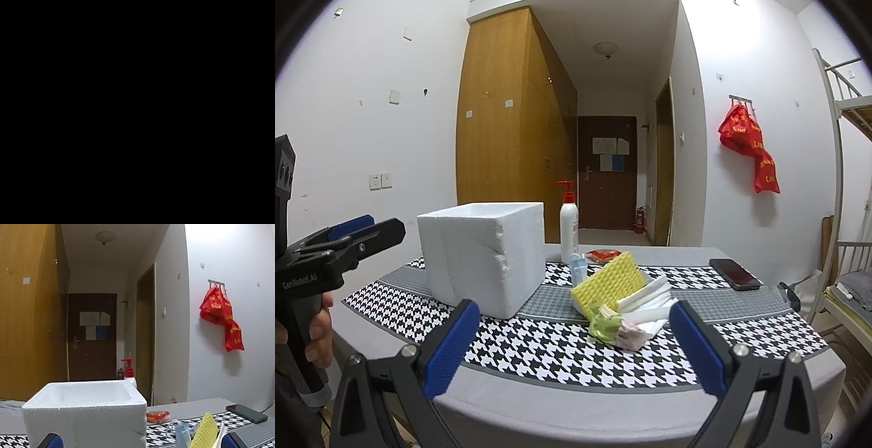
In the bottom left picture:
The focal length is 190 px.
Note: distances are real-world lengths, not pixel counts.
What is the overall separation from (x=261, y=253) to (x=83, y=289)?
3367 mm

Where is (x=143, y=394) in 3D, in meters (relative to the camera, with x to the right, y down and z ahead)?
(0.103, 0.948, 2.997)

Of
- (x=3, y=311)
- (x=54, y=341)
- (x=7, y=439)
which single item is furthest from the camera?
(x=54, y=341)

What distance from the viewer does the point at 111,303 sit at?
13.359 feet

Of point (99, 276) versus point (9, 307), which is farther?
point (99, 276)

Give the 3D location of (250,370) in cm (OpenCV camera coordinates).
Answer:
(123.2, 32.0, 177.4)

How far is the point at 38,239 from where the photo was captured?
1.366 metres

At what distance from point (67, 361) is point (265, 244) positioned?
160.97 inches

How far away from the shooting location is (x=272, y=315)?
191.1cm

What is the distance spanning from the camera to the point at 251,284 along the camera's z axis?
181.7cm

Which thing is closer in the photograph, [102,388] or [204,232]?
[102,388]

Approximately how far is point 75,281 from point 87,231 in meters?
1.692

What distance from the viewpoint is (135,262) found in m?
3.375

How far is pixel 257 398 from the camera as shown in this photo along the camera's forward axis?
1.798 metres

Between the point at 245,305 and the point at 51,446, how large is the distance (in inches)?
82.98

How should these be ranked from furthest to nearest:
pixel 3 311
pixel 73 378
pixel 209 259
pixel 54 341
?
pixel 73 378 > pixel 54 341 > pixel 209 259 > pixel 3 311

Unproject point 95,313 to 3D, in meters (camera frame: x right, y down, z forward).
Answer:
(-0.881, -0.506, 3.984)

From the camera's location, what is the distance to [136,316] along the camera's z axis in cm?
312.0

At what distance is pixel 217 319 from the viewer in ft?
5.177

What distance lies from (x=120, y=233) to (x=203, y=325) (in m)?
1.844

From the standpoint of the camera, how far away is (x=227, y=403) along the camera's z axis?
0.703 metres

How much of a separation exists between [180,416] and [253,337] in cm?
166.5

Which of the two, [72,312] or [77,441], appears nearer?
[77,441]
